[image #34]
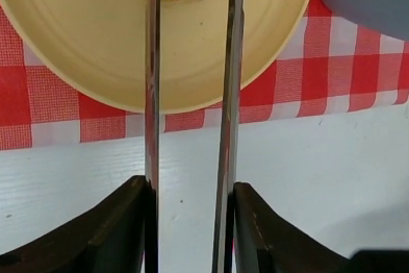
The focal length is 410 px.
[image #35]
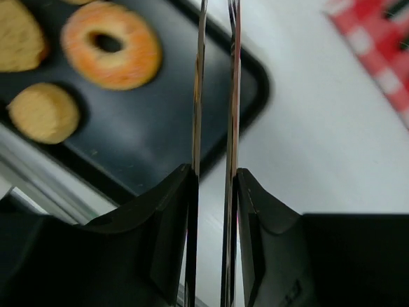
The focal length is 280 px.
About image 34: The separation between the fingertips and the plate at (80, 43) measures 123 millimeters.
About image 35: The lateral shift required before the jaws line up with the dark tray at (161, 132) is 69 millimeters left.
